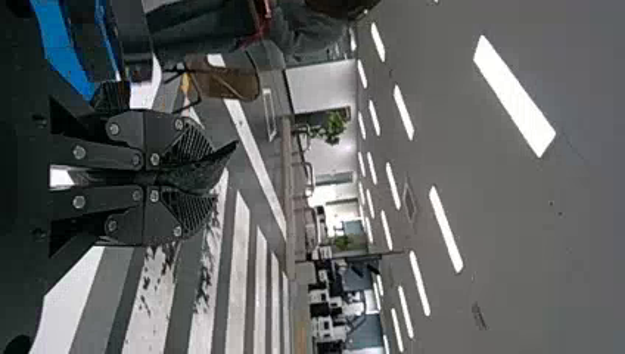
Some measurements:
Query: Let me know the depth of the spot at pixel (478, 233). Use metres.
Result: 3.57
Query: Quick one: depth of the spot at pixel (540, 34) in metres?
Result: 2.25
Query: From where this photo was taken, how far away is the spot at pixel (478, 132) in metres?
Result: 3.29
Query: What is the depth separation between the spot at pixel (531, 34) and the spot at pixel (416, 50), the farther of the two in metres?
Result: 2.62
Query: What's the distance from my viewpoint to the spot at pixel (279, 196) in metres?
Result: 7.14
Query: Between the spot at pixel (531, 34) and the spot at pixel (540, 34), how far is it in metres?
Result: 0.10
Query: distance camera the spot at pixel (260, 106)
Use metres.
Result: 6.18
